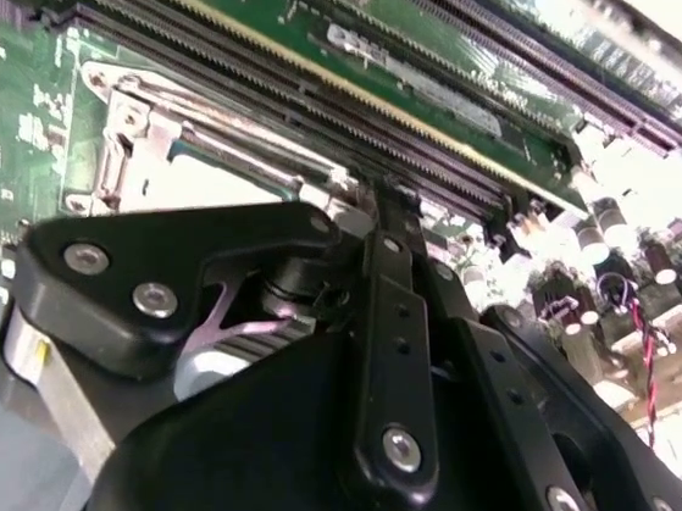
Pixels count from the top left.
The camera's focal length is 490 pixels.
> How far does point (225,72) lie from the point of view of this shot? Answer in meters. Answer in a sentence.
Point (225,72) sits 0.131 meters from the camera.
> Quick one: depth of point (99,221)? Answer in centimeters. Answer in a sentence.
The camera is separated from point (99,221) by 8.1 centimeters.
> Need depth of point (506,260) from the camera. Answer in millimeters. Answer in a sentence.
From the lens, point (506,260) is about 146 millimeters away.
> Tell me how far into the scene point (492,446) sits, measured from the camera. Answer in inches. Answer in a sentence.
In this image, the depth of point (492,446) is roughly 2.9 inches.
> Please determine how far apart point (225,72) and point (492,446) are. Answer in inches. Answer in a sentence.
From point (225,72) to point (492,446) it is 4.4 inches.
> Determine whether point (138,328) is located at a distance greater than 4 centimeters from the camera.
yes
